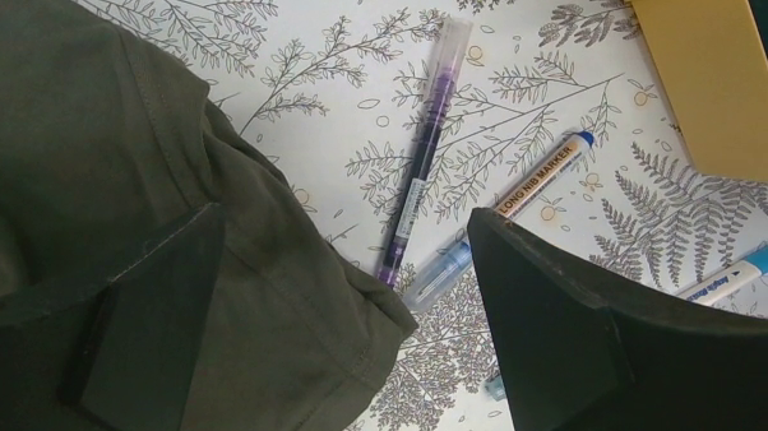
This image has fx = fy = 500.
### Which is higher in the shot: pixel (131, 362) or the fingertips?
The fingertips are higher in the shot.

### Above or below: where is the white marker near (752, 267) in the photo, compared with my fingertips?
In the photo, the white marker near (752, 267) is below the fingertips.

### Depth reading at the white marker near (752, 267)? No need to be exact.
The camera is 300 mm from the white marker near (752, 267).

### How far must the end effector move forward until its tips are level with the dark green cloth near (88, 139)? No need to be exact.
That'd be 45 mm.

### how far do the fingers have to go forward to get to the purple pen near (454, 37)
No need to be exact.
Approximately 125 mm.

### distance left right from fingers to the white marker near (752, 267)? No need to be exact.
From here, 245 mm to the right.

